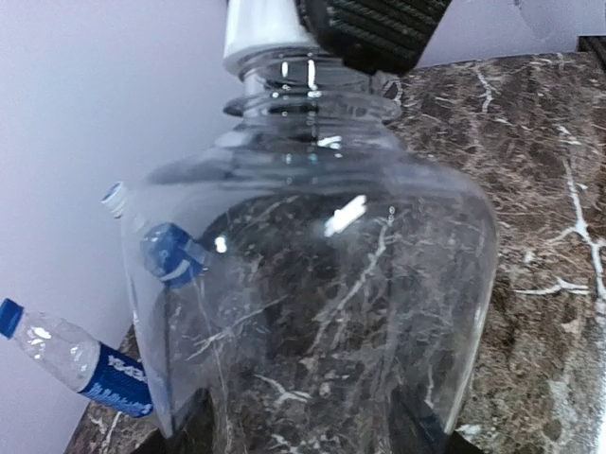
**Is pixel [475, 378] or is pixel [139, 39] the farther one from the camera?**
pixel [139, 39]

**i need the depth for pixel [163, 37]
In cm, please. Number only.**
54.7

**Pixel [567, 123] vs pixel [112, 93], which is nearer the lens?**
pixel [567, 123]

**Could you estimate how far pixel [522, 179] is from the camera (cm)? Number only.**
30.1

**Give me the range from the camera to pixel [69, 61]. In cm, please. Number only.**
40.9

**How far does pixel [163, 37] sit from pixel [139, 39] (cm)? Number only.**
5.6

